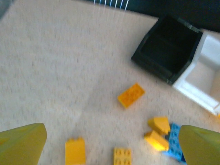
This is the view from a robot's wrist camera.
The Euclidean distance from the gripper fingertips to the orange brick at pixel x=130, y=95 is 212 mm.
